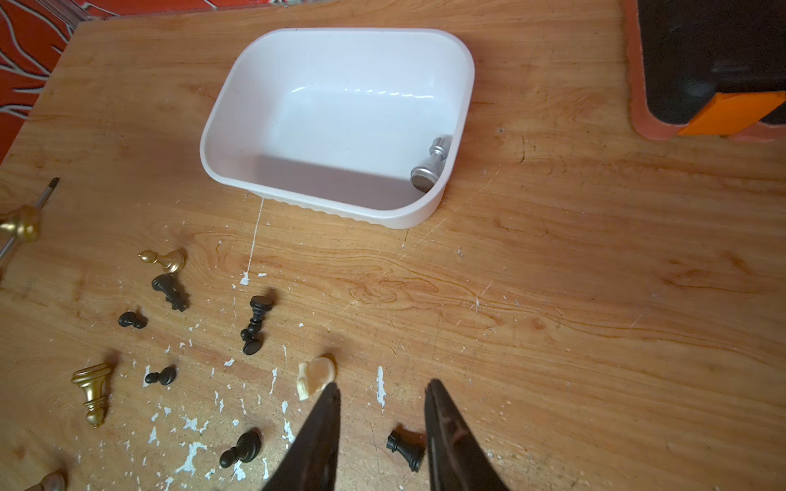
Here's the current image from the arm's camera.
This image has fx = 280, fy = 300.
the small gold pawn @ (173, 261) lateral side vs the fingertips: Left.
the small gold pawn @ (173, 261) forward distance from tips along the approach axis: 204 millimetres.
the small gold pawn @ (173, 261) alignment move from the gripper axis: 241 millimetres left / 73 millimetres down.
